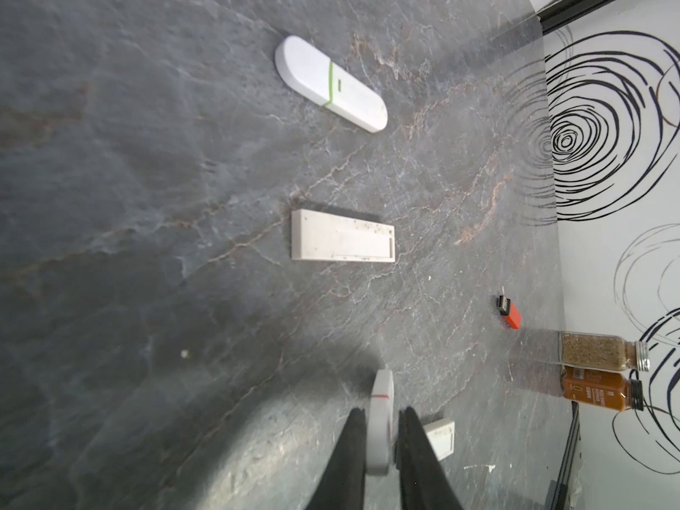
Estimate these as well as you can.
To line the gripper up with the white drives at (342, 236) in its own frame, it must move 41 millimeters up.
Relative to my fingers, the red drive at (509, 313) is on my right.
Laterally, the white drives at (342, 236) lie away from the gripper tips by 16 millimeters to the left.
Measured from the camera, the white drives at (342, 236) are 121 millimeters away.
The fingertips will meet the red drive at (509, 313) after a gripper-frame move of 126 millimeters to the right, 83 millimeters down and 164 millimeters forward.
